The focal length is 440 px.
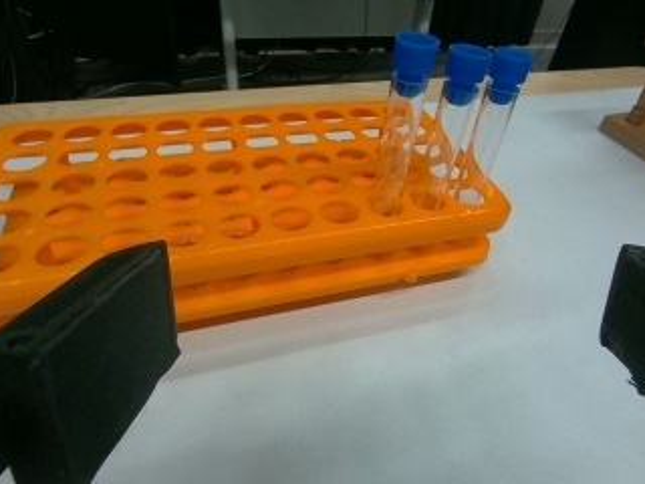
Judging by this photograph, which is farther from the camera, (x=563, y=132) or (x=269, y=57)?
(x=269, y=57)

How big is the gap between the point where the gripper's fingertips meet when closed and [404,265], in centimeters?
10.4

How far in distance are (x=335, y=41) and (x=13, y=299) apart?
2.185m

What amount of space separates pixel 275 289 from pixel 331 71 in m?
1.953

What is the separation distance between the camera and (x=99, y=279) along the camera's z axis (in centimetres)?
7.4

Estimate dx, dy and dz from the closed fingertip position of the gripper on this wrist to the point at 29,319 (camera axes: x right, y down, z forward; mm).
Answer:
(-57, 3, -49)

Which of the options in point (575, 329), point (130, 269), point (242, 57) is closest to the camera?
point (130, 269)

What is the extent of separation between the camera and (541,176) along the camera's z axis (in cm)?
32.3

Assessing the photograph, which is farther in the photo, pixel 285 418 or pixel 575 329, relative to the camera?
pixel 575 329

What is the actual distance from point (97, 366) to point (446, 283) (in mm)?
197

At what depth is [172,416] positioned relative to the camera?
0.575ft

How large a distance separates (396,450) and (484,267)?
0.400 ft

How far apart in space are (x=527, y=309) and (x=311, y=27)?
162.3 centimetres

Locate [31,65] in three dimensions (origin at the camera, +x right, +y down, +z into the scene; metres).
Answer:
(-0.768, -0.466, 1.193)

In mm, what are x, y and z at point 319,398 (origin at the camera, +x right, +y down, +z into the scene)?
(-1, 65, 184)

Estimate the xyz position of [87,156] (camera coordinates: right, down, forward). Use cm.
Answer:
(-12.6, -4.6, 24.2)

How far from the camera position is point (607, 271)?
0.250 meters

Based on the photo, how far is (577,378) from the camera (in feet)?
0.643

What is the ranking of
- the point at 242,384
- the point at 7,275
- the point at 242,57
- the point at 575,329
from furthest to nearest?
the point at 242,57 → the point at 575,329 → the point at 242,384 → the point at 7,275

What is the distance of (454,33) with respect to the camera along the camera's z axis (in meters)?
2.208

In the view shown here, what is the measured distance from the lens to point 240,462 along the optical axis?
16.3cm

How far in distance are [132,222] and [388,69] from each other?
207.5cm

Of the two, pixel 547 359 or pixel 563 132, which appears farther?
pixel 563 132

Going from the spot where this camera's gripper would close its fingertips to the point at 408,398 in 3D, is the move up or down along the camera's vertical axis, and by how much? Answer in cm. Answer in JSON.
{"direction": "down", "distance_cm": 5.9}

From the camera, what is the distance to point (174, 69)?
1495 millimetres

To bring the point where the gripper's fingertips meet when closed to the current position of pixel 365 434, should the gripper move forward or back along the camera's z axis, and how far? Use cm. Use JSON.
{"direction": "forward", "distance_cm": 6.0}

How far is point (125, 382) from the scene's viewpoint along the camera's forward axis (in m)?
0.074
